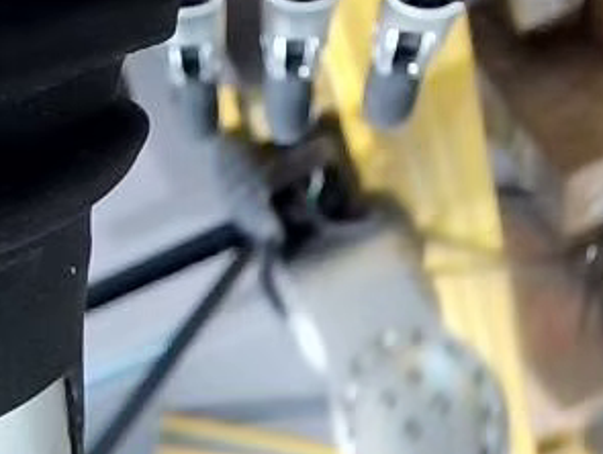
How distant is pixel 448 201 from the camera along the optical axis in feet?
1.313

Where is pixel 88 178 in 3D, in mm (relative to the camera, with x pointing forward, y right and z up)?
(66, -24, 5)

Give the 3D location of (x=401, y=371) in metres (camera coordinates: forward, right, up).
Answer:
(0.302, 0.045, -0.067)

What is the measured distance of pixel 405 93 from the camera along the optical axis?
0.176 metres

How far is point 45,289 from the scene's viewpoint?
7.4 centimetres

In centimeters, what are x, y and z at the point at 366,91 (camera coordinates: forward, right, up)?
(18.2, 1.8, 3.9)

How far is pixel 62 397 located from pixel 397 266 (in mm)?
256

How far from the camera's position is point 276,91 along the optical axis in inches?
7.44

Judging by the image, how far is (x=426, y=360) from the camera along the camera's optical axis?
30.4cm

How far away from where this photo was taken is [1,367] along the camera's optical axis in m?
0.073

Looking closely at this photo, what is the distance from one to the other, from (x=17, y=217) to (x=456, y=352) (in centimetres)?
27.8

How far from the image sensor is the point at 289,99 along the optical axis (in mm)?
190

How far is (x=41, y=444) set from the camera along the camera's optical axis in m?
0.084

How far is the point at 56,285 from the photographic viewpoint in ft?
0.246
